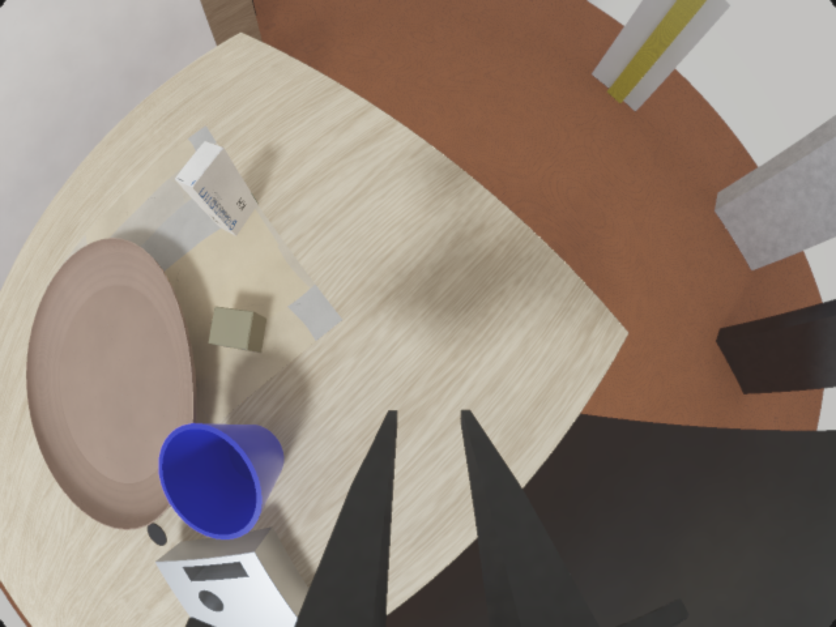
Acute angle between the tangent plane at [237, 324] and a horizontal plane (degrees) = 0°
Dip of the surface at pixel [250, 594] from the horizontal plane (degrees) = 0°
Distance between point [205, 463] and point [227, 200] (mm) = 192 millimeters
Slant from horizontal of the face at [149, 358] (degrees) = 0°
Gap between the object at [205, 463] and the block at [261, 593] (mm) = 32 millimeters
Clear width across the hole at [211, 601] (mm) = 23 millimeters
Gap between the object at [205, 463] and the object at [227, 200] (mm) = 144 millimeters
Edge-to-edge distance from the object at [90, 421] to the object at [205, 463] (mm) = 10 millimeters
